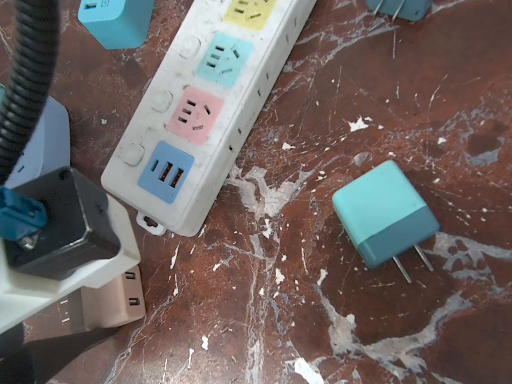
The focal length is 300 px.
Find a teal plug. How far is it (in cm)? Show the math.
Pixel: (385, 220)
Endpoints: (355, 248), (427, 205)
Apparent size = √((427 - 355)² + (248 - 205)²) = 84 px
Actual size ≈ 4.4 cm
Distance from the camera = focal length · actual size / apparent size = 300 · 4.4 / 84 = 15.7 cm
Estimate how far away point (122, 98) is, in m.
0.273
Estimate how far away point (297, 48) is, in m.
0.232
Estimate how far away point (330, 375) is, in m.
0.185
